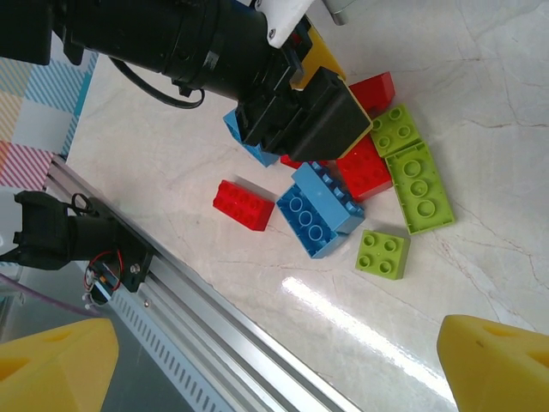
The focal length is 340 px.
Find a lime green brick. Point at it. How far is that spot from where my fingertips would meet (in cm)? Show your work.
Where the fingertips would meet: pixel (275, 334), depth ≈ 9.3 cm
Lime green brick: pixel (425, 206), depth ≈ 24.5 cm
Forward = object depth - fingertip depth = 24.5 - 9.3 = 15.2 cm
Right of the fingertips ≈ 11.2 cm
Down from the fingertips ≈ -3.6 cm
Distance = √(forward² + right² + down²) = √(15.2² + 11.2² + (-3.6)²) = 19.2 cm
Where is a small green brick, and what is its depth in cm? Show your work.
Location: (382, 257)
Edge pixels: (359, 250), (405, 260)
Size in pixels = √((405 - 359)² + (260 - 250)²) = 47 px
Real size ≈ 3.4 cm
Depth = focal length × real size / size in pixels = 340 × 3.4 / 47 = 24.6 cm
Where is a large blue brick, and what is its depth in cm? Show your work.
Location: (334, 203)
Edge pixels: (301, 165), (355, 228)
Size in pixels = √((355 - 301)² + (228 - 165)²) = 83 px
Real size ≈ 6.9 cm
Depth = focal length × real size / size in pixels = 340 × 6.9 / 83 = 28.3 cm
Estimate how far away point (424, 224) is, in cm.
24.5
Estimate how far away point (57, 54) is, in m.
0.626
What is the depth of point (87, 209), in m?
0.538
